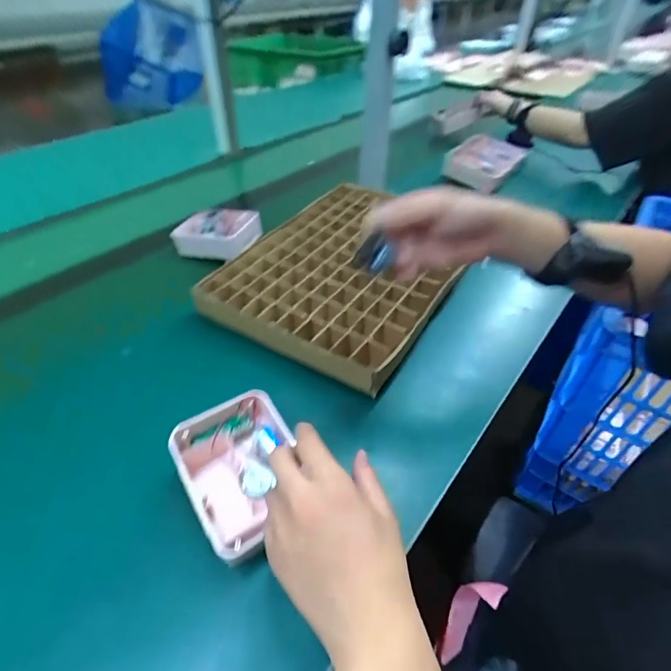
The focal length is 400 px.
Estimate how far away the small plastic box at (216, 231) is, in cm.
69.7
